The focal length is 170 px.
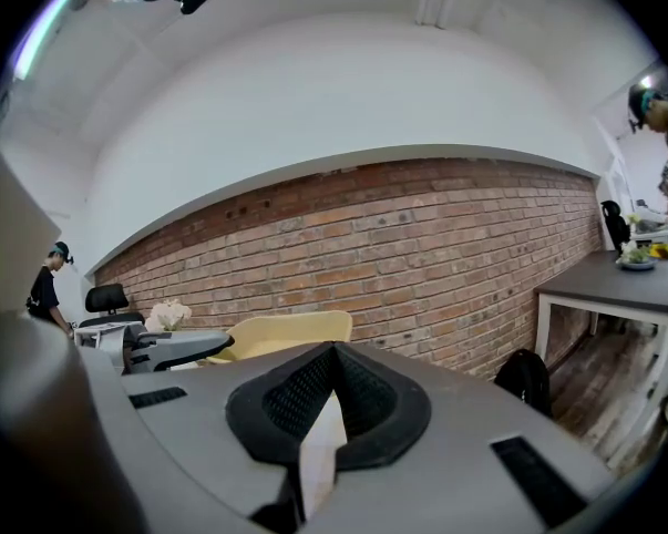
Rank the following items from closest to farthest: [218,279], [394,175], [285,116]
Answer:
[285,116] → [394,175] → [218,279]

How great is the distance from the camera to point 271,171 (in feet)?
1.717

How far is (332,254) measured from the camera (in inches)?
25.66

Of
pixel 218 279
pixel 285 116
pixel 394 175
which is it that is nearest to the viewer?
pixel 285 116

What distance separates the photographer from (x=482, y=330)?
0.599m

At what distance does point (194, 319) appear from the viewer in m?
0.708

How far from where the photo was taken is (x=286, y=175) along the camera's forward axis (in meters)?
0.575

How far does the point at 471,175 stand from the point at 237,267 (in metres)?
1.170

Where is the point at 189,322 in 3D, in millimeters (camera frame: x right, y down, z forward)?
(-766, 307, 712)

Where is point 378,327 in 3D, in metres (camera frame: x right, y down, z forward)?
(0.176, 0.241, 0.638)

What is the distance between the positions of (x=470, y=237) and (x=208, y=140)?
3.983ft

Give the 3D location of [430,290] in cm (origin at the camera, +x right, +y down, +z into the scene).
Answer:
(38.9, 9.9, 62.1)

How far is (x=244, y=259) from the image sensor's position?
2.237ft

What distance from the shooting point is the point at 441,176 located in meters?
0.612

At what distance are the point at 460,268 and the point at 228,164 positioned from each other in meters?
1.027

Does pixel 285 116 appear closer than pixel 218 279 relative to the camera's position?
Yes

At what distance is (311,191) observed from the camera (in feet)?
2.154

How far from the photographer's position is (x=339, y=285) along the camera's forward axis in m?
0.650

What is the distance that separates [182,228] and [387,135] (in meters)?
1.077

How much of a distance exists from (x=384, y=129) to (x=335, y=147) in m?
0.200

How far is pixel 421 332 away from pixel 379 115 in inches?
34.10

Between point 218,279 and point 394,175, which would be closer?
point 394,175
